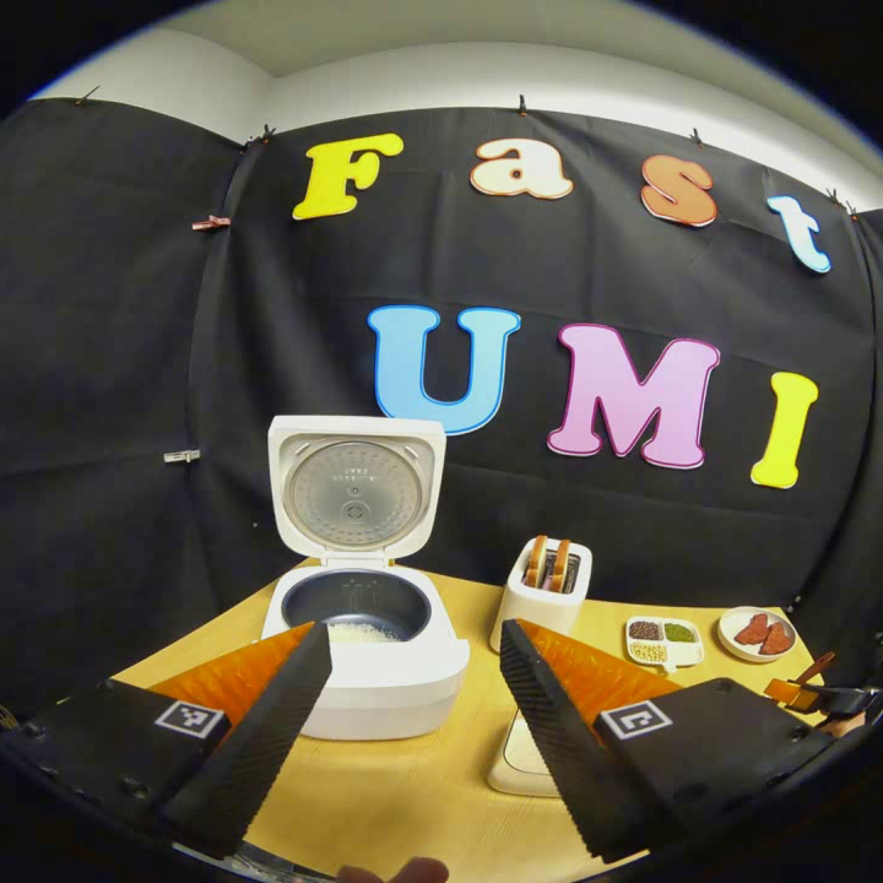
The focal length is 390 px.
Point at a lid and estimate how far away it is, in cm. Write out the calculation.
Location: (356, 464)
Edge pixels: (271, 489), (438, 489)
Apparent size = 438 - 271 = 167 px
Actual size ≈ 23.9 cm
Distance = focal length · actual size / apparent size = 390 · 23.9 / 167 = 55.8 cm
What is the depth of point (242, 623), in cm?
60.5
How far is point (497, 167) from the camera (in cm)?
65.9
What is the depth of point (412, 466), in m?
0.536
